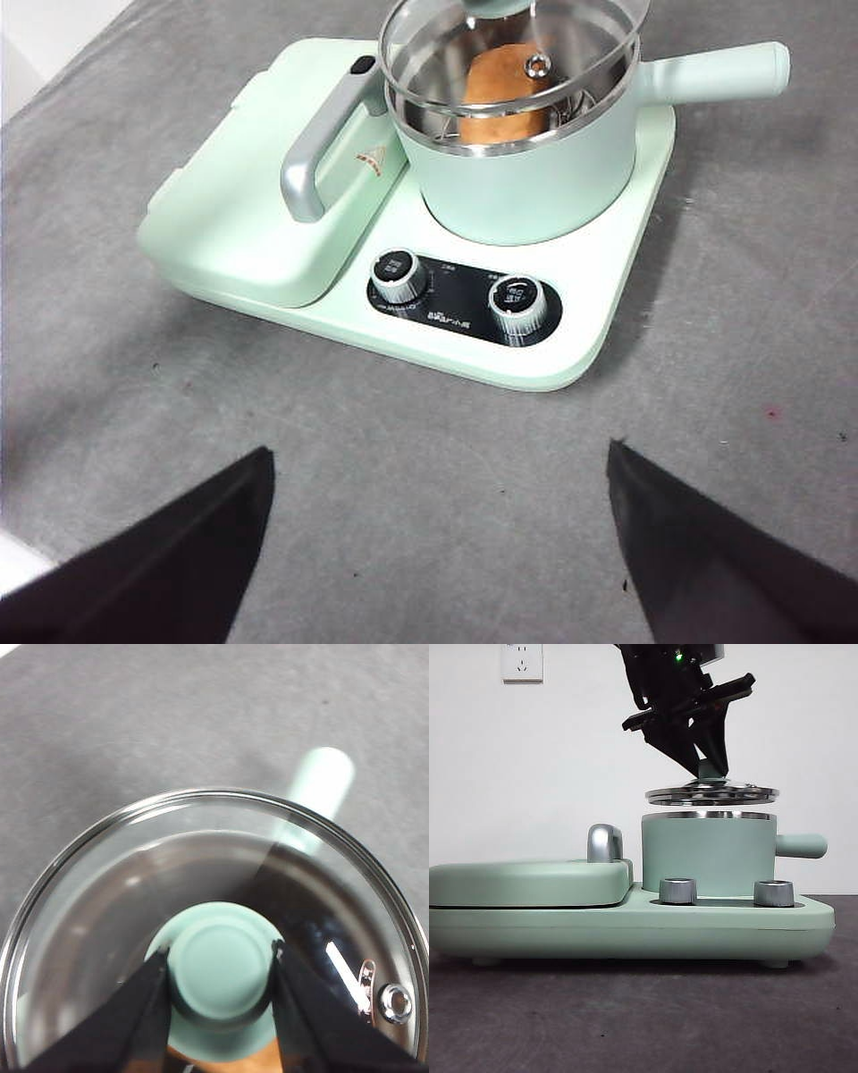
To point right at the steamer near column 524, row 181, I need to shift 5 centimeters right and 2 centimeters up.
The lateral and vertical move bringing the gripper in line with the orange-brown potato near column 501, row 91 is 4 centimeters right and 7 centimeters up.
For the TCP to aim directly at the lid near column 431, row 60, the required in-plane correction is 0 centimeters left and 9 centimeters up.
